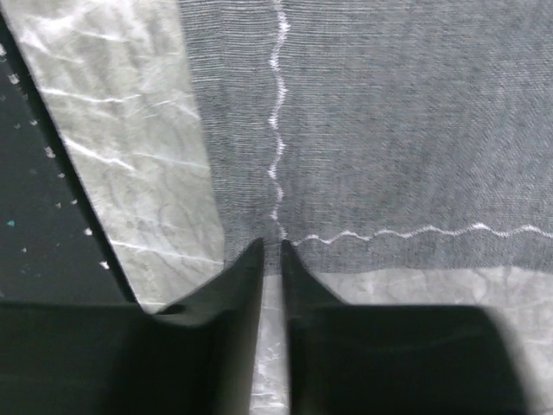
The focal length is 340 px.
lens-to-pixel (468, 46) distance: 0.129 metres
estimated depth of pixel (178, 183): 0.156 metres
camera proximity pixel (32, 51) vs pixel (528, 265): pixel (32, 51)
sensor-to-pixel (314, 163) distance: 0.151 metres
measured distance pixel (528, 265) to pixel (483, 160): 0.070 metres
3D distance between pixel (32, 51) and pixel (332, 226): 0.145 metres
